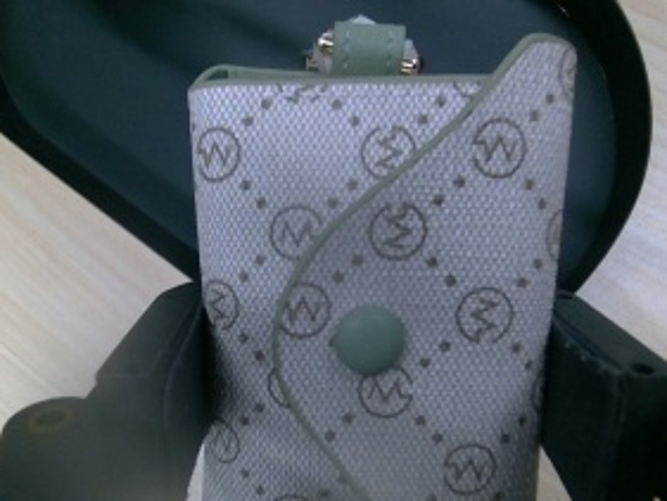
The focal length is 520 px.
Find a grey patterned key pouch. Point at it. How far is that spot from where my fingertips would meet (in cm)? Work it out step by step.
Where the fingertips would meet: pixel (355, 314), depth: about 11.2 cm
Grey patterned key pouch: pixel (380, 181), depth: about 6.9 cm
Ahead = object depth - fingertip depth = 6.9 - 11.2 = -4.3 cm
Right of the fingertips: about 0.0 cm
Down from the fingertips: about -2.0 cm
Distance = sqrt(ahead^2 + right^2 + down^2) = sqrt((-4.3)^2 + 0.0^2 + (-2.0)^2) = 4.7 cm
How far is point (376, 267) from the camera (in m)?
0.07
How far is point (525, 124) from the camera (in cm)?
6.7
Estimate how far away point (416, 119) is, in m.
0.07
